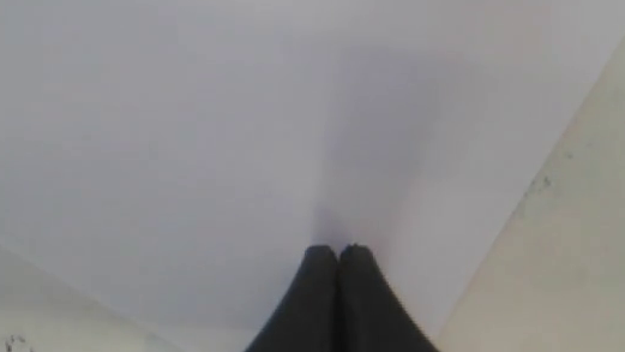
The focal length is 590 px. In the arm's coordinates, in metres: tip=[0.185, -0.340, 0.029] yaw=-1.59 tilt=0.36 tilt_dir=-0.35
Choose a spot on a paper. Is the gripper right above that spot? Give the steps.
Paper: pixel (246, 52)
Going straight down, the gripper lands at: (331, 278)
Error right in the image ~ -0.018 m
Error up in the image ~ 0.049 m
Image right, in the arm's axes = (cos(yaw), sin(yaw)) = (cos(-1.59), sin(-1.59)) = (-0.019, -1.000)
Image up, in the arm's axes = (-sin(yaw), cos(yaw)) = (1.000, -0.019)
Move = error right * image right + error up * image up = -0.018 * (-0.019, -1.000) + 0.049 * (1.000, -0.019) = (0.049, 0.017) m
New position = tip + move = (0.185, -0.340) + (0.049, 0.017) = (0.234, -0.323) m
Distance to move = sqrt(0.049**2 + 0.017**2) = 0.052 m
Lined up (within 0.02 m)? 0.052 >= 0.02, so no
